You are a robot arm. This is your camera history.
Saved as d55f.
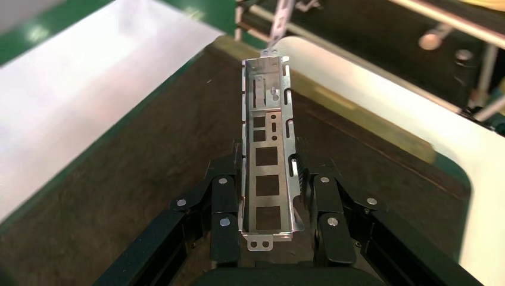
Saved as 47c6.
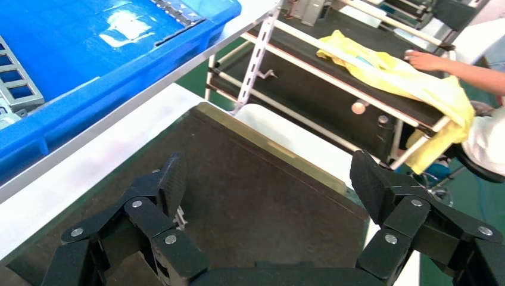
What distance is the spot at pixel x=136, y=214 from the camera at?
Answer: 3.9 inches
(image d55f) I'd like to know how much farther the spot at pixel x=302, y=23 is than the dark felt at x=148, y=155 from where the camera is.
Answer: 32.4 inches
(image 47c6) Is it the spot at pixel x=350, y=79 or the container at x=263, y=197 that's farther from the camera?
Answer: the spot at pixel x=350, y=79
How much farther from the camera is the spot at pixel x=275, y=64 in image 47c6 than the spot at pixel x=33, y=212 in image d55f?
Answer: 51.3 inches
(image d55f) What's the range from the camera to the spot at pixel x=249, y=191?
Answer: 5.9 inches
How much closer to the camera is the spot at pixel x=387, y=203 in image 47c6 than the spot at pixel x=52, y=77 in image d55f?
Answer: 12.4 inches
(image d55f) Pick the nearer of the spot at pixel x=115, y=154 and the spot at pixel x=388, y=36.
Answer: the spot at pixel x=115, y=154
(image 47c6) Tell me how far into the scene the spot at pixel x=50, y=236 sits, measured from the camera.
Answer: 16.0 inches
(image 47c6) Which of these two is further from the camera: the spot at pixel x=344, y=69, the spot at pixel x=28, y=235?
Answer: the spot at pixel x=344, y=69
